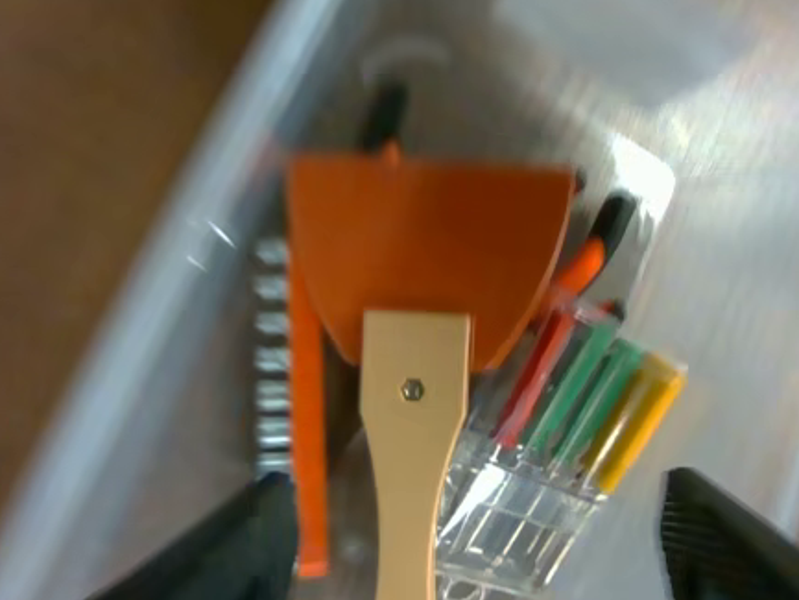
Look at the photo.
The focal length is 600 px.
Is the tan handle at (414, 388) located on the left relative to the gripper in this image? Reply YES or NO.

YES

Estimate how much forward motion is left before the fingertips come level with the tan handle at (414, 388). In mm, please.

Close to 87 mm.

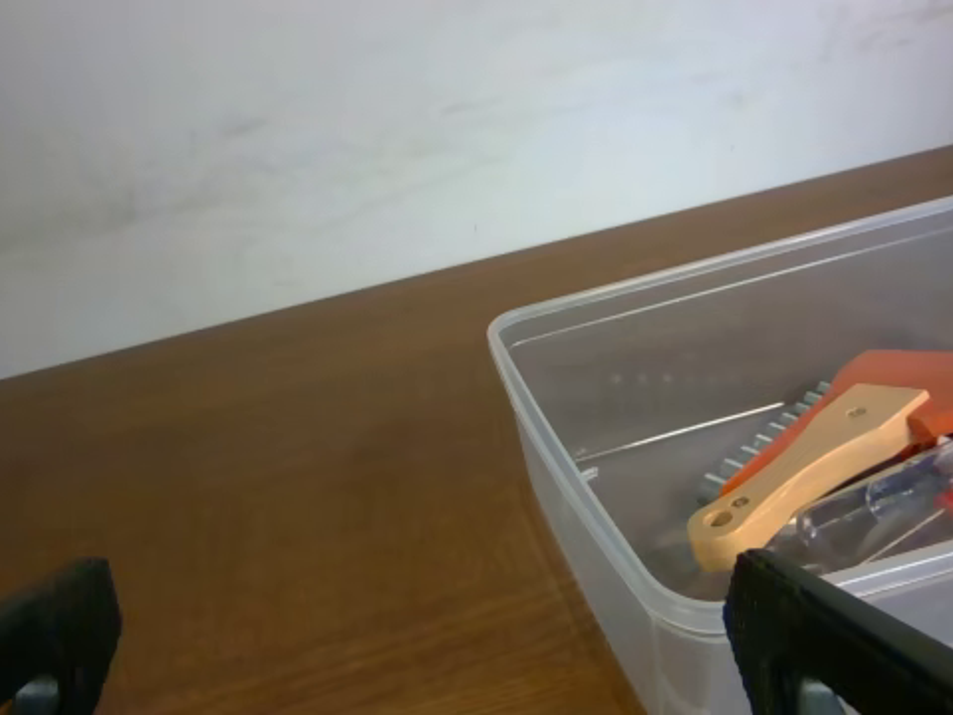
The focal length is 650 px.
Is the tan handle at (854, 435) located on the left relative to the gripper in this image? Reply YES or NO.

NO

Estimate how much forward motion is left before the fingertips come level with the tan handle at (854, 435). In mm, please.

Close to 171 mm.

